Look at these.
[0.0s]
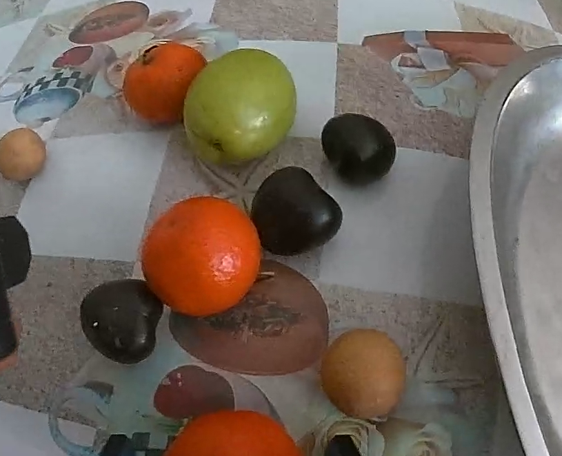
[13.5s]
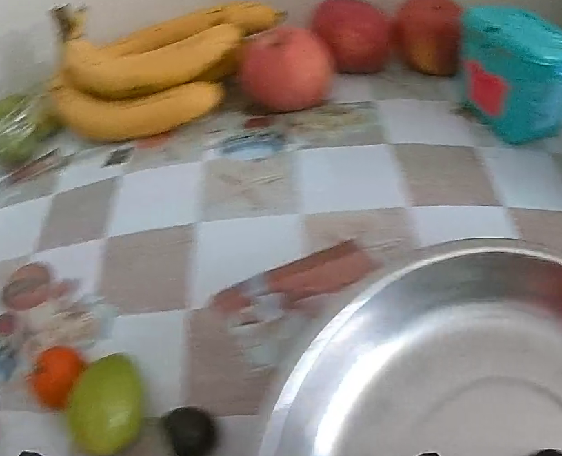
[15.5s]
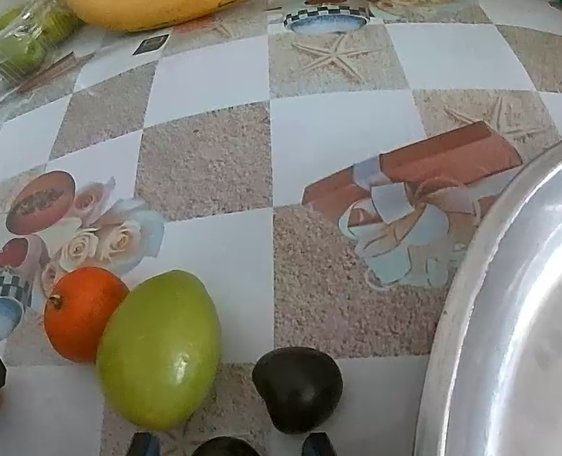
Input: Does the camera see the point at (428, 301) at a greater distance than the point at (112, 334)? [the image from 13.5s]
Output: No
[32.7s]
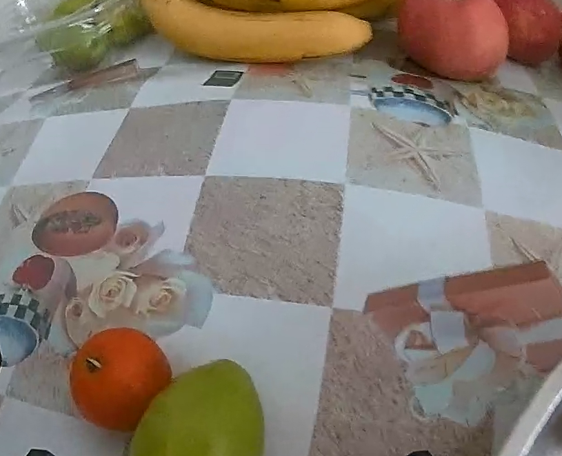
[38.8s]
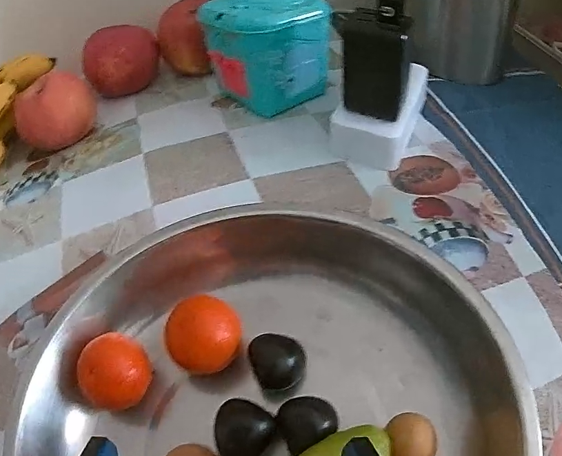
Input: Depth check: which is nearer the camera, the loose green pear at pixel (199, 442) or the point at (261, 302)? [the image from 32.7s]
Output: The loose green pear at pixel (199, 442)
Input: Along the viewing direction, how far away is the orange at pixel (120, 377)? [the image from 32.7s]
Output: 119 millimetres
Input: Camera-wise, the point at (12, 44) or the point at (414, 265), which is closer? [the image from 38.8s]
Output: The point at (414, 265)
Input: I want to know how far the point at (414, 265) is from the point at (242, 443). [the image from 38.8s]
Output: 113 millimetres
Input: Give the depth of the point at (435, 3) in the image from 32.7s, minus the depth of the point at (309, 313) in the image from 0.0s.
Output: 87 millimetres
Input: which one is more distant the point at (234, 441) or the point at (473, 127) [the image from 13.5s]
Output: The point at (473, 127)
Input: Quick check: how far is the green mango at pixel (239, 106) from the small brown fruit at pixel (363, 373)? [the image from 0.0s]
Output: 92 millimetres
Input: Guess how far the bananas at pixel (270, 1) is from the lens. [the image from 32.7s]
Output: 245 millimetres
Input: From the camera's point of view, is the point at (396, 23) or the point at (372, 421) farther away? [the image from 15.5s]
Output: The point at (396, 23)
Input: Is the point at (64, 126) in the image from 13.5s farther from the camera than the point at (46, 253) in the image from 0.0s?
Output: Yes
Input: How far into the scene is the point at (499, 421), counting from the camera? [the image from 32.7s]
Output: 127 millimetres
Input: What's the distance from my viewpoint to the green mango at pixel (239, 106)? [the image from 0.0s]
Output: 138 millimetres
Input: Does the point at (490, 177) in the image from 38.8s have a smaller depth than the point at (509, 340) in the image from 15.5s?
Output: No
